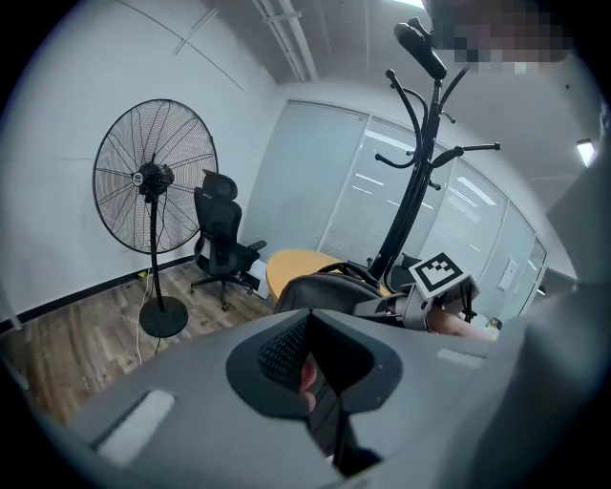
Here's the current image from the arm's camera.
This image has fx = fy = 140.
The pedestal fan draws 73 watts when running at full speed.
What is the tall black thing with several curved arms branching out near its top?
A coat rack
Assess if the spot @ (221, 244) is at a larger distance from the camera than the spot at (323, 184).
Nope.
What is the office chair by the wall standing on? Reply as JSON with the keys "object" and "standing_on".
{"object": "office chair", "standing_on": "wood-look floor"}
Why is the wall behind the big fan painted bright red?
It isn't red; it's white.
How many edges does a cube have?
12 edges
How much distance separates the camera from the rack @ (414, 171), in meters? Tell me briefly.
I'd say 0.28 metres.
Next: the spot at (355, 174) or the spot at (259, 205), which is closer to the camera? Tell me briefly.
The spot at (355, 174), it seems.
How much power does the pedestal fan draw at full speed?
The pedestal fan draws 73 watts at full speed.
